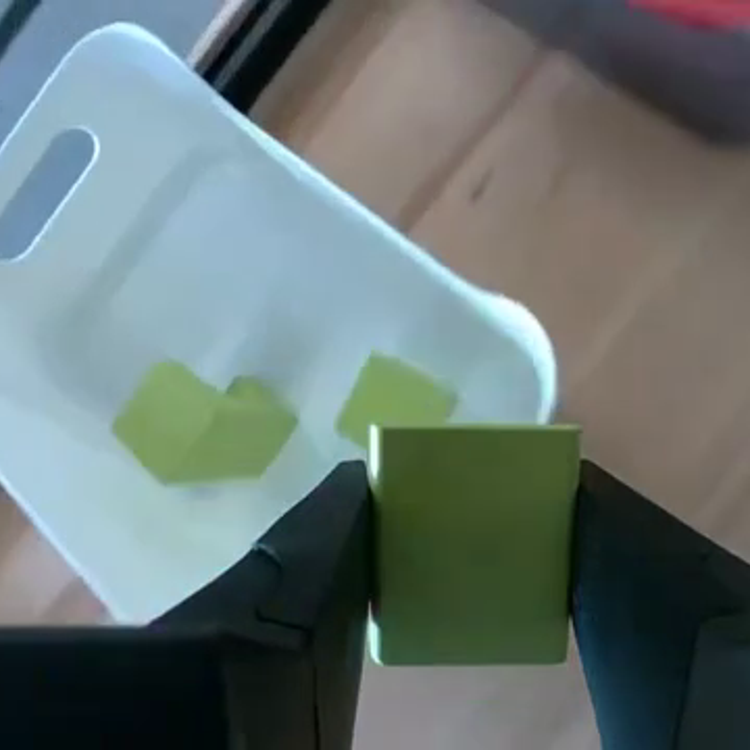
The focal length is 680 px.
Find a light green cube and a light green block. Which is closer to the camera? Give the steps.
Light green cube: at (203, 436), depth ≈ 21.0 cm
Light green block: at (471, 482), depth ≈ 9.3 cm
Compare the depths: 9.3 < 21.0
Closer to the camera: light green block
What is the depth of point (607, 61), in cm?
25.4
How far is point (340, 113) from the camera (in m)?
0.282
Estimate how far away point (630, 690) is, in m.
0.077
